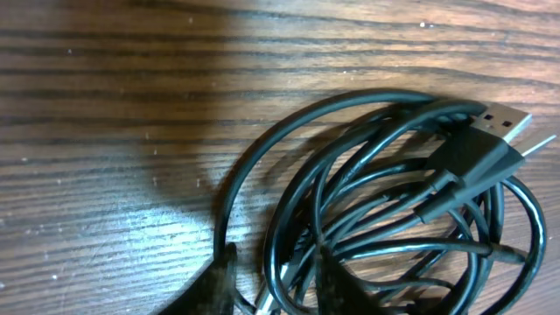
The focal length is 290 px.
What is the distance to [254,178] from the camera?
0.098m

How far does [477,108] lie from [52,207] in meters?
0.140

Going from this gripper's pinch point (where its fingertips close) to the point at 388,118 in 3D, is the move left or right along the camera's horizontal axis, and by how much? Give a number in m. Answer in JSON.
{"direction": "right", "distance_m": 0.039}

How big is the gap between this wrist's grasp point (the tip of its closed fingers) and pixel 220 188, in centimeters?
3.0

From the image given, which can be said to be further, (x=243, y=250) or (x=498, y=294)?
(x=498, y=294)

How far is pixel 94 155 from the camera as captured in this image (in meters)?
0.079

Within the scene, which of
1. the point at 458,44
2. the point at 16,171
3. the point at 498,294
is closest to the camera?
the point at 16,171

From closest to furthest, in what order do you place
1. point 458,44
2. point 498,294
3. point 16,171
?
point 16,171
point 458,44
point 498,294

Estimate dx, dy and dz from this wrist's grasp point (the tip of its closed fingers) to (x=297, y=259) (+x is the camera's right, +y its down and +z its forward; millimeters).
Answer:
(8, 5, 15)

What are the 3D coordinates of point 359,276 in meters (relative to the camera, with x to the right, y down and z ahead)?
(0.040, 0.060, 0.144)

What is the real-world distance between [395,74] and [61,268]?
0.420 feet

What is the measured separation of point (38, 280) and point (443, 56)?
15.5cm

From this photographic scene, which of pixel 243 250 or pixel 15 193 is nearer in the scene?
pixel 15 193

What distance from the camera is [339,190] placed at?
0.331ft

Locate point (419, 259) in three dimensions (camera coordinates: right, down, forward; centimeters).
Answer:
(7.3, 5.3, 14.9)

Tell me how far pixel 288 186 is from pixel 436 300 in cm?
13.9

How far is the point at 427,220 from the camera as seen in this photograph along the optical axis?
96 mm

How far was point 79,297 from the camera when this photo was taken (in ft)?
0.329

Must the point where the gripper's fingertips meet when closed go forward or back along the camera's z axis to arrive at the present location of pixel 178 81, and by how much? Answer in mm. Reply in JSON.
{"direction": "back", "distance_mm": 18}

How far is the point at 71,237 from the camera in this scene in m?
0.089

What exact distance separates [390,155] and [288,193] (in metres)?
0.043

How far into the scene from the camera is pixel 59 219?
0.085 m

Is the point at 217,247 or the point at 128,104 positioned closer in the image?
the point at 128,104

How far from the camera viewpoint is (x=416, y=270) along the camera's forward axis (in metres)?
0.147

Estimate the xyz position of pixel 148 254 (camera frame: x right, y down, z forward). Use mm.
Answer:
(-47, 34, 100)

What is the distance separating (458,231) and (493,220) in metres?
0.016

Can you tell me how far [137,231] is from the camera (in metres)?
0.095
